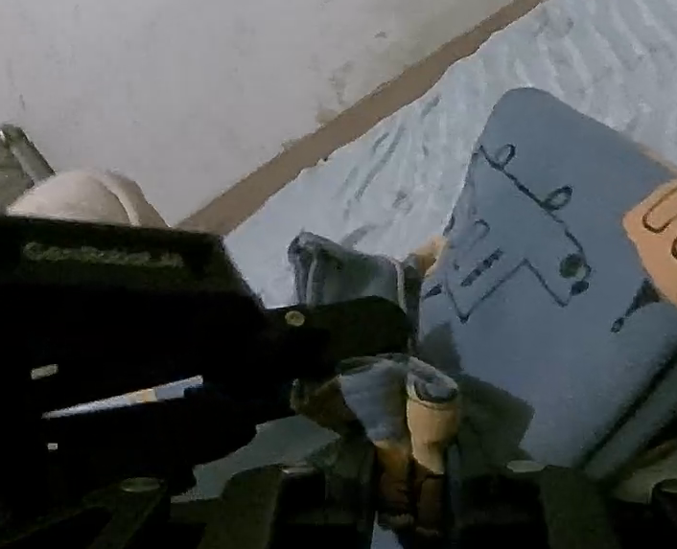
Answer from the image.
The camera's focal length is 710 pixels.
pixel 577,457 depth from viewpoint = 15.1 centimetres
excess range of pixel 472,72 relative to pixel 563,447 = 42.9 centimetres
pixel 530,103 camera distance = 25.0 centimetres
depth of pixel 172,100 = 180.4 centimetres
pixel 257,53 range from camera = 164.9 centimetres
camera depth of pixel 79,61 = 183.7 centimetres
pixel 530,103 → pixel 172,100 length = 168.0 centimetres
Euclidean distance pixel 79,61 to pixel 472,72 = 156.3 centimetres
